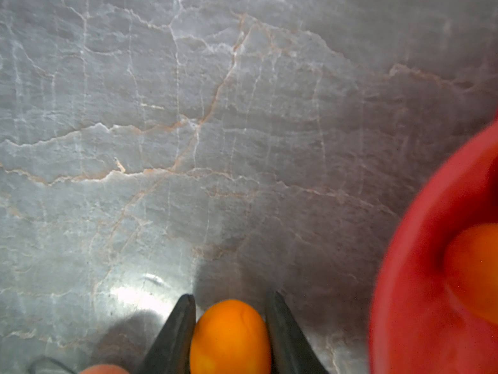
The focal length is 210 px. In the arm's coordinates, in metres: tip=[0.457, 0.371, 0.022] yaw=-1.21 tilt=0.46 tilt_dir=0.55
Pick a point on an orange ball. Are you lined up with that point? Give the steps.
Orange ball: pixel (230, 342)
Where the gripper would land: (226, 304)
Error right in the picture ≈ 0.003 m
Error up in the picture ≈ -0.006 m
Picture right, in the arm's axes = (cos(yaw), sin(yaw)) = (cos(-1.21), sin(-1.21)) = (0.353, -0.936)
Picture up, in the arm's axes = (-sin(yaw), cos(yaw)) = (0.936, 0.353)
Move = error right × picture right + error up × picture up = 0.003 × (0.353, -0.936) + (-0.006) × (0.936, 0.353) = (-0.005, -0.005) m
New position = tip + move = (0.457, 0.371) + (-0.005, -0.005) = (0.452, 0.366) m
Distance to move = √((-0.005)² + (-0.005)²) = 0.007 m
Lined up (within 0.02 m)? 0.007 < 0.02, so yes
